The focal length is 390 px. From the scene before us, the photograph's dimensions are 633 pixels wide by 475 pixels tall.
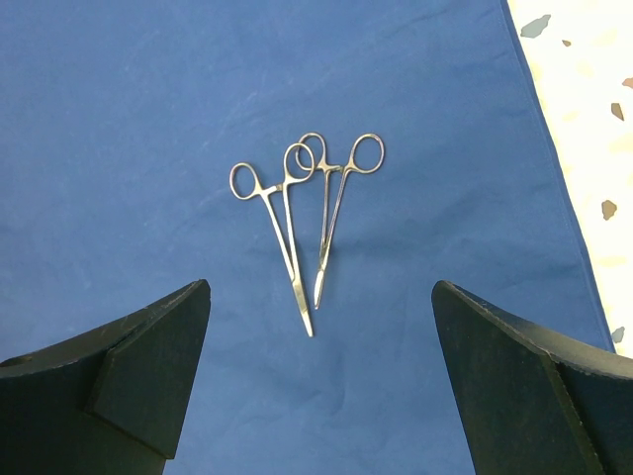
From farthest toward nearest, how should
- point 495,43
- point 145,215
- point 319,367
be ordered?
point 145,215 > point 319,367 > point 495,43

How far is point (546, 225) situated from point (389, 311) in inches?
4.46

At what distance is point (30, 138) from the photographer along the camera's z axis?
0.363m

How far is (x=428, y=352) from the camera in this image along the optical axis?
26.3 centimetres

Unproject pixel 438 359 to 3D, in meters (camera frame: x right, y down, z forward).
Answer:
(0.077, 0.078, 0.261)

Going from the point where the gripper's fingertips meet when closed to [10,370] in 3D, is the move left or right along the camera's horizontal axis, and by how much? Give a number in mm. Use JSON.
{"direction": "left", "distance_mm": 53}

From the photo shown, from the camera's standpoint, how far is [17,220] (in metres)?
0.367

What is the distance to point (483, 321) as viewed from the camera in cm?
10.4

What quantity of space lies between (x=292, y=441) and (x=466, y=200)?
0.217 metres

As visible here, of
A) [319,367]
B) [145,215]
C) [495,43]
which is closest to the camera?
[495,43]

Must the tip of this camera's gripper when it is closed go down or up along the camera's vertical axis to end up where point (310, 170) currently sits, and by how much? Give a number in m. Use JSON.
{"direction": "up", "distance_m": 0.071}

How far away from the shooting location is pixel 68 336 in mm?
349

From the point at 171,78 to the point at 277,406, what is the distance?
0.276 m

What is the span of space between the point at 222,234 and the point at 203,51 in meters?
0.147

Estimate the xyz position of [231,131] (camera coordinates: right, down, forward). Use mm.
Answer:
(-72, -88, 303)

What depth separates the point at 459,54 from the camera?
252 millimetres

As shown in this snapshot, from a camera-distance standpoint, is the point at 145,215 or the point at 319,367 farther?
the point at 145,215

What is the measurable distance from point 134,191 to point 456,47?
0.273m

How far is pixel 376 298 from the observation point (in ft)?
0.891

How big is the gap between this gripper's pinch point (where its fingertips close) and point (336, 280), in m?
0.130

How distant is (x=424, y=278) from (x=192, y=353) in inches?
6.82

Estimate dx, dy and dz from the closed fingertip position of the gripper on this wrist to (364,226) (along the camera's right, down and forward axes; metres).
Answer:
(0.029, -0.030, 0.122)

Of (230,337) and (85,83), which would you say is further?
(85,83)

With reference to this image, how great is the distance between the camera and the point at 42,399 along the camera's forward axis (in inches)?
2.43

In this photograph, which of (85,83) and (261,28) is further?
(85,83)

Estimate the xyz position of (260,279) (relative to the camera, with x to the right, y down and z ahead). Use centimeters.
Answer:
(-4.8, 2.7, 29.5)

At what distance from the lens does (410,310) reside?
26.5 cm
